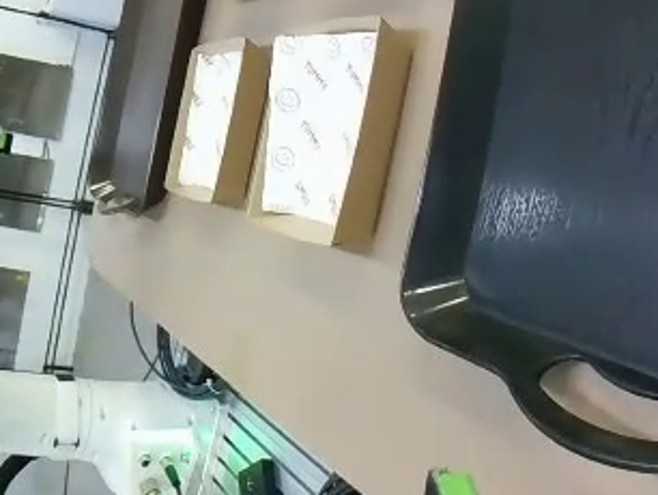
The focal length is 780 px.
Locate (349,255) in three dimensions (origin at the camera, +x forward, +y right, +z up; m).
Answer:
(0.501, 0.013, -0.005)

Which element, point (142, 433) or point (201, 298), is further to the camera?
point (142, 433)

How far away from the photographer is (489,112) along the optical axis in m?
0.394

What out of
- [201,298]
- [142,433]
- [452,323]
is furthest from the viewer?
[142,433]

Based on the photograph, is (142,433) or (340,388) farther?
(142,433)

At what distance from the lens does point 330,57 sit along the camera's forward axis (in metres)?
0.519

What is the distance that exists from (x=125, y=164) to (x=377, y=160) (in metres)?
0.562

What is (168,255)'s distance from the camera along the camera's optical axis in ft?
2.606

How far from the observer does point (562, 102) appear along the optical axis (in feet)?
1.156

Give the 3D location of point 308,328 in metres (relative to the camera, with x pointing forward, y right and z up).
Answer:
(0.528, -0.013, -0.055)

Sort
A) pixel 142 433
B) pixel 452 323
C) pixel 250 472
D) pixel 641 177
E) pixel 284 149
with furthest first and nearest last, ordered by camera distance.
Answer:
pixel 142 433, pixel 250 472, pixel 284 149, pixel 452 323, pixel 641 177

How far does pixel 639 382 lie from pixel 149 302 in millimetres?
614

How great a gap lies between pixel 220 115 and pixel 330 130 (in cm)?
22.6

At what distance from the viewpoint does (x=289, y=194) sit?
1.772 ft

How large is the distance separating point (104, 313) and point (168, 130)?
10.179 feet

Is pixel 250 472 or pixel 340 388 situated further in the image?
pixel 250 472

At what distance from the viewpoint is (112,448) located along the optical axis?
0.939 metres

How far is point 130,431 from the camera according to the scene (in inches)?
37.20

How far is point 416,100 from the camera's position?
1.518 ft

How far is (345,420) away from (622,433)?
0.213 meters

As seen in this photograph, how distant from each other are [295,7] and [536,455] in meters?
0.423

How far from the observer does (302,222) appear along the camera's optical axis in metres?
0.523

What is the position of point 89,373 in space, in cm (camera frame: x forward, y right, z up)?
(383.3, -122.2, -64.8)
